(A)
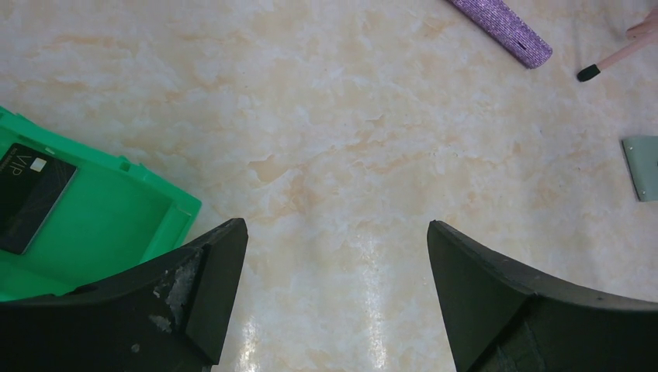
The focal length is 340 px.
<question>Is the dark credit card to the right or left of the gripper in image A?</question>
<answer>left</answer>
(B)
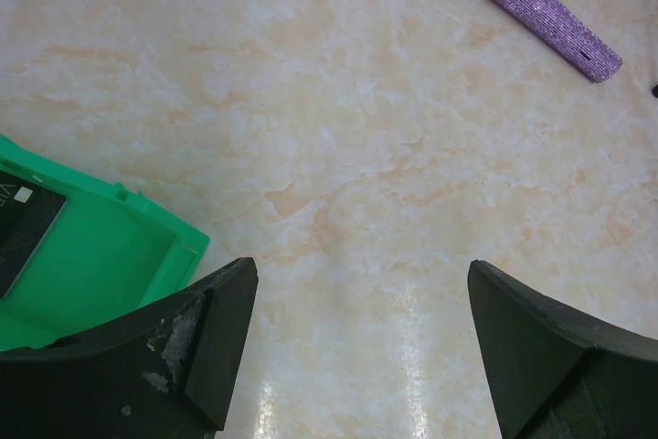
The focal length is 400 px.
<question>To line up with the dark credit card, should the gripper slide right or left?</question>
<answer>left</answer>
